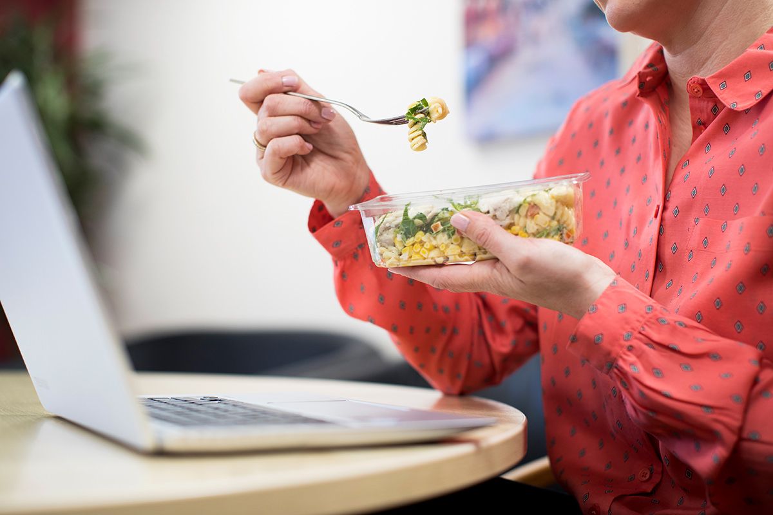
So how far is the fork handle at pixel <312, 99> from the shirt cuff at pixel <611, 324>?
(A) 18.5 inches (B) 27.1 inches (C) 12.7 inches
C

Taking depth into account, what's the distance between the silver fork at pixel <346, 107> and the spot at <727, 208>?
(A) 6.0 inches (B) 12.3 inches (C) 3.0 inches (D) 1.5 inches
B

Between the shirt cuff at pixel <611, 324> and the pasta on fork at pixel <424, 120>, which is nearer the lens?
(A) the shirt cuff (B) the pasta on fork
A

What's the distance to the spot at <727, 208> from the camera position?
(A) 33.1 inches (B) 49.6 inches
A

